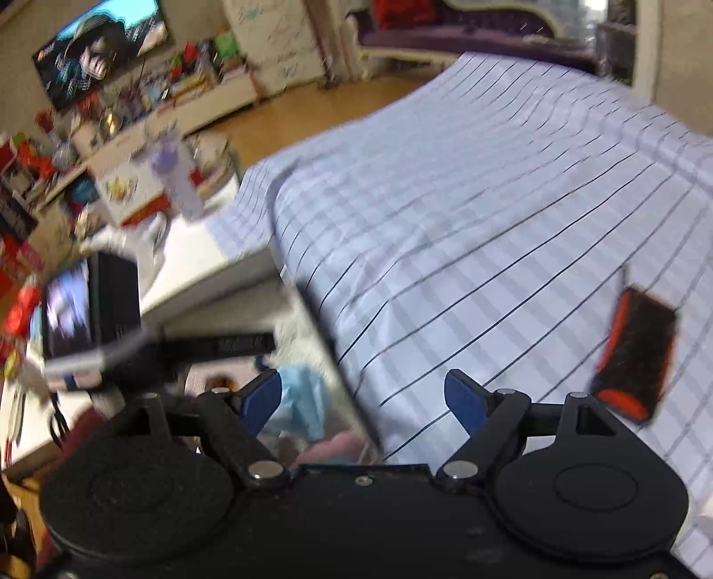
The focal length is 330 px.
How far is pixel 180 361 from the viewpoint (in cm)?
16.7

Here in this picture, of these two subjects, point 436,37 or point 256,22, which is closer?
point 436,37

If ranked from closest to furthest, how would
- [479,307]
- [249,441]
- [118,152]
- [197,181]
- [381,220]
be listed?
[249,441]
[479,307]
[381,220]
[197,181]
[118,152]

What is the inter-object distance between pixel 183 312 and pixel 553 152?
589 mm

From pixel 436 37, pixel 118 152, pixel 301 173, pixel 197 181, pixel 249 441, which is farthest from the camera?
pixel 118 152

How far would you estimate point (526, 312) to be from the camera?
27.1 cm

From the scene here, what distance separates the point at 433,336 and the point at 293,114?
2061 mm

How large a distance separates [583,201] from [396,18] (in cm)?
200.9

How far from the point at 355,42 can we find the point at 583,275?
227.5 centimetres

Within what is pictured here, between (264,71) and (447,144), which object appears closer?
(447,144)

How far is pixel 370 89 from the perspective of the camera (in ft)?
6.238

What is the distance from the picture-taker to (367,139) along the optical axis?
58.0 cm

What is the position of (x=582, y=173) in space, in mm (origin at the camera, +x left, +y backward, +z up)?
(-305, -376, 170)

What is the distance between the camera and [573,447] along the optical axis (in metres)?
0.055

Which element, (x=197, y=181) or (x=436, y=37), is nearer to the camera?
(x=197, y=181)

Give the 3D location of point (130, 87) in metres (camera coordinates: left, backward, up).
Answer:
(1.989, -1.881, 1.737)

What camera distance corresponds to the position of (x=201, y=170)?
2.528 feet

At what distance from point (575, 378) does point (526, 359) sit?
46mm

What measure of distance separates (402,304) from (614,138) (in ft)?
1.657

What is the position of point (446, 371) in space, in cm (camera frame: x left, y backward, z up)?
(-6.6, -26.5, -6.5)

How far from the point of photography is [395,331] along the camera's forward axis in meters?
0.297

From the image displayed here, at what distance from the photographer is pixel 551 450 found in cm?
5.6

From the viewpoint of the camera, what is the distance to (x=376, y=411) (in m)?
0.290
